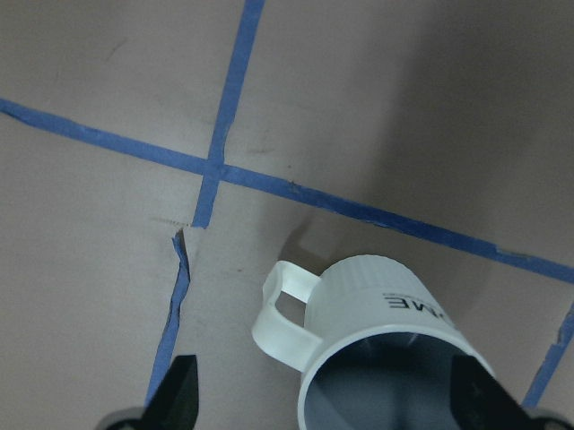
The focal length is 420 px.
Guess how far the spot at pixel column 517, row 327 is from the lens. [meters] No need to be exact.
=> Approximately 0.26 m.
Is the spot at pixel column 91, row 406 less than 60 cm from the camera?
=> yes
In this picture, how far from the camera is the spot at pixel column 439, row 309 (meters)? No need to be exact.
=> Estimated at 0.20 m.
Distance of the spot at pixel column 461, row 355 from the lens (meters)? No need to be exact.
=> 0.14 m.
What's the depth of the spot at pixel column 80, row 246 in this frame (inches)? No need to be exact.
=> It's 10 in away.
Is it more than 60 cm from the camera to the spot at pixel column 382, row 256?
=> no
